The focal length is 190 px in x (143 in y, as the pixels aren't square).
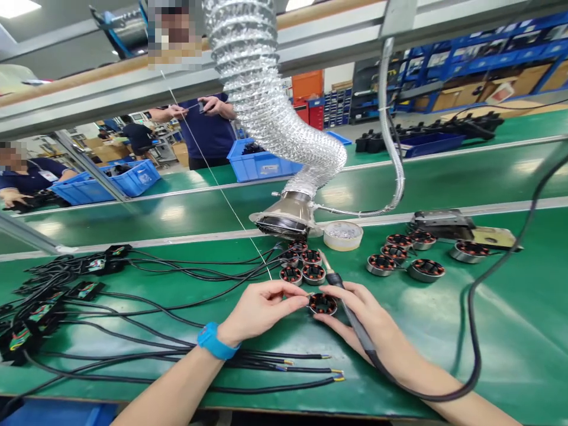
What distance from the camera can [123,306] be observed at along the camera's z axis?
14.32 inches

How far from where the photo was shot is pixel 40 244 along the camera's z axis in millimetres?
516

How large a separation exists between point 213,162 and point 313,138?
3.087 feet

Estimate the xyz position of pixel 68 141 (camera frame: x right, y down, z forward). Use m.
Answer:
(-0.869, -0.390, 0.595)

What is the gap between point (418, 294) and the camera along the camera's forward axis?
389mm

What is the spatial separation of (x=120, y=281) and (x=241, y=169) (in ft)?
2.323

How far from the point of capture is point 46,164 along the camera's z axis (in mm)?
1088

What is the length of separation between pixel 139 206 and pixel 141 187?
0.151 metres

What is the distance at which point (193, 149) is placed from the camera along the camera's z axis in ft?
3.840

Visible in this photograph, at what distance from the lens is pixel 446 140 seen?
0.910m

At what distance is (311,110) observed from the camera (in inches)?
143.42

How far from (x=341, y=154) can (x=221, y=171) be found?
36.57 inches

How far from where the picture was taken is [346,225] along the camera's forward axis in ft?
1.649

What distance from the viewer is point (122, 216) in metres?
0.970

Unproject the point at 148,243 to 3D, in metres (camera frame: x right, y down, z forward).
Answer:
(-0.465, 0.138, 0.563)

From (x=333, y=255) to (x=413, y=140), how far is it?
2.887ft

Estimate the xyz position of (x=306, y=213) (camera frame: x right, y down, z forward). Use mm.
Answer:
(49, 0, 461)
